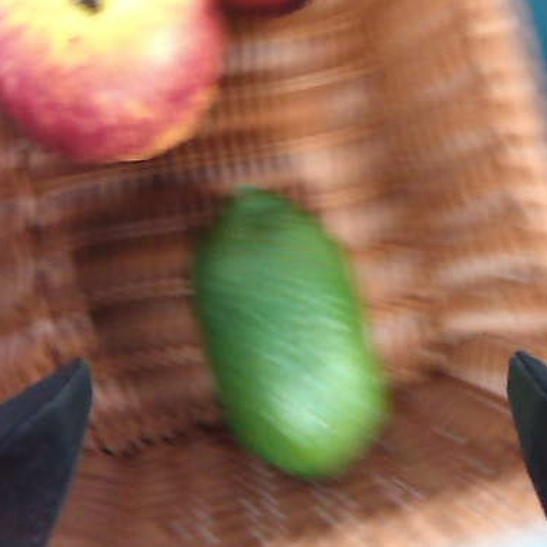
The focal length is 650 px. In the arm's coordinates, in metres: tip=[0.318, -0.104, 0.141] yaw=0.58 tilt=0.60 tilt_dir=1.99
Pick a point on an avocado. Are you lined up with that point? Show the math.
Avocado: at (287, 331)
Where the gripper would land, going straight down: (283, 373)
Error right in the image ≈ 0.001 m
Error up in the image ≈ 0.011 m
Image right, in the arm's axes = (cos(yaw), sin(yaw)) = (cos(0.58), sin(0.58)) = (0.836, 0.548)
Image up, in the arm's axes = (-sin(yaw), cos(yaw)) = (-0.548, 0.836)
Move = error right × image right + error up × image up = 0.001 × (0.836, 0.548) + 0.011 × (-0.548, 0.836) = (-0.005, 0.010) m
Goal = tip + move = (0.318, -0.104) + (-0.005, 0.010) = (0.313, -0.094) m
Length of the move = √((-0.005)² + 0.010²) = 0.011 m
Lined up (within 0.02 m)? 0.011 < 0.02, so yes
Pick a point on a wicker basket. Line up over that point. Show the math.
Wicker basket: at (438, 158)
Where the gripper would land, going straight down: (283, 373)
Error right in the image ≈ 0.056 m
Error up in the image ≈ 0.073 m
Image right, in the arm's axes = (cos(yaw), sin(yaw)) = (cos(0.58), sin(0.58)) = (0.836, 0.548)
Image up, in the arm's axes = (-sin(yaw), cos(yaw)) = (-0.548, 0.836)
Move = error right × image right + error up × image up = 0.056 × (0.836, 0.548) + 0.073 × (-0.548, 0.836) = (0.007, 0.092) m
Goal = tip + move = (0.318, -0.104) + (0.007, 0.092) = (0.325, -0.012) m
Length of the move = √(0.007² + 0.092²) = 0.092 m
Lined up before the move (within 0.02 m)? 0.092 ≥ 0.02, so no
